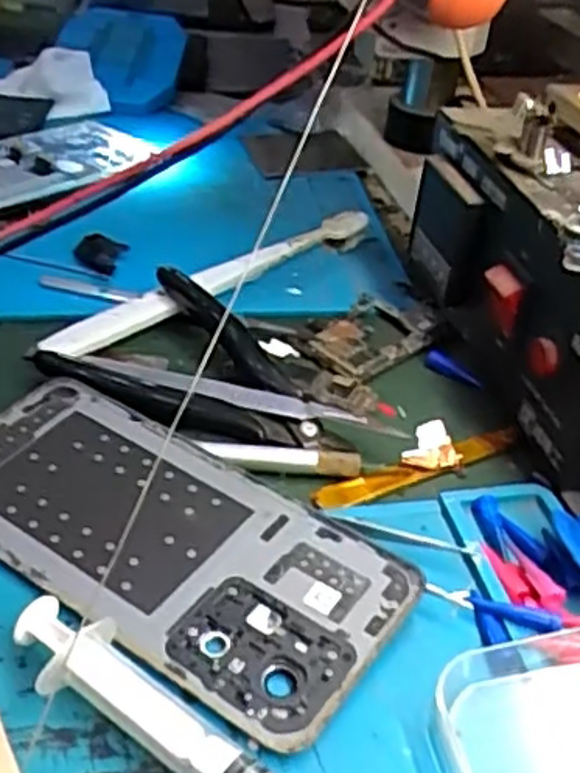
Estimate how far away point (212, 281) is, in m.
0.393
